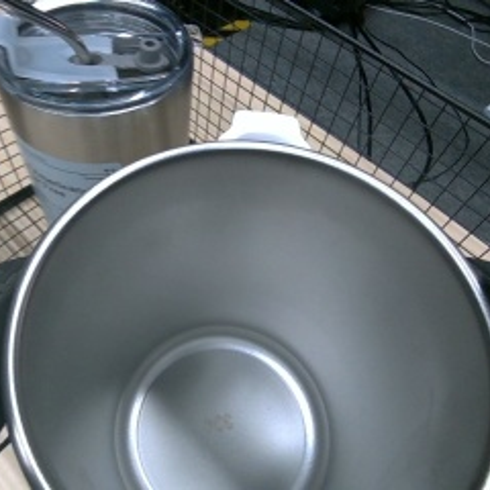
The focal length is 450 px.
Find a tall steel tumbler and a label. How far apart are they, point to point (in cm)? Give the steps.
Tall steel tumbler: pixel (99, 113), depth ~ 17.3 cm
Label: pixel (64, 178), depth ~ 20.3 cm
Difference across the image ~ 3.1 cm
Depth difference = 20.3 - 17.3 = 3.0 cm
Total distance = sqrt(difference across the image**2 + depth difference**2) = sqrt(3.1**2 + 3.0**2) = 4.3 cm
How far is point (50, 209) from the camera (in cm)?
23.8
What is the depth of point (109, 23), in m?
0.208
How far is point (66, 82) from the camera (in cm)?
18.1
